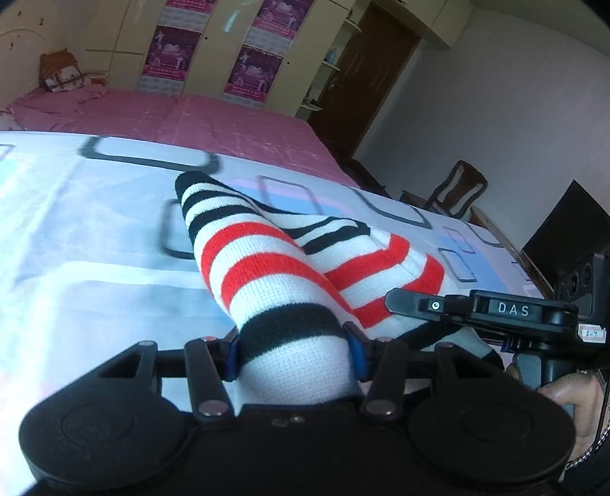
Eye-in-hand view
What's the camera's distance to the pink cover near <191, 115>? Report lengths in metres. 1.3 m
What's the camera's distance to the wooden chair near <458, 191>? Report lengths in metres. 2.3 m
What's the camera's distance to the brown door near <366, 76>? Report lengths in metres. 2.8 m
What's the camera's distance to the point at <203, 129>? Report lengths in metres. 1.1 m
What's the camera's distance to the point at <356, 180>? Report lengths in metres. 3.2 m
